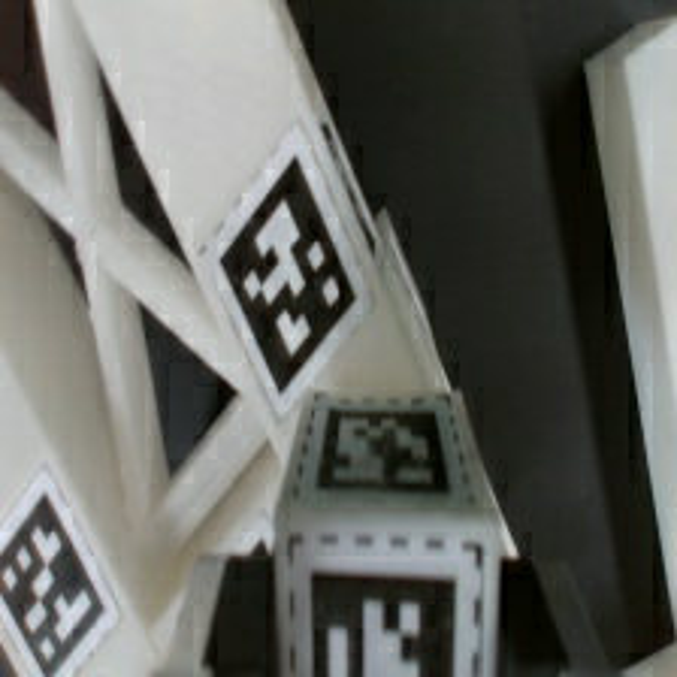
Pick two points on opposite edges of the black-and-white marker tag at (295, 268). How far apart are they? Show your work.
Actual span ~ 2.7 cm
Opposite edges: (226, 301), (346, 244)
Apparent span = sqrt((346 - 226)**2 + (301 - 244)**2) = 133 px
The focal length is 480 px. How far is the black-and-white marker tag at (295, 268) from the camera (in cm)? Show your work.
Distance from the camera = focal length * actual span / apparent span = 480 * 2.7 / 133 = 9.7 cm
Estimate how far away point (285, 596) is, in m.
0.068
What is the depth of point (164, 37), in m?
0.096
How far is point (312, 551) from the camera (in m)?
0.067
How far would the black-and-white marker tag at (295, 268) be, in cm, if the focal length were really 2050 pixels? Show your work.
Distance from the camera = focal length * actual span / apparent span = 2050 * 2.7 / 133 = 41.6 cm
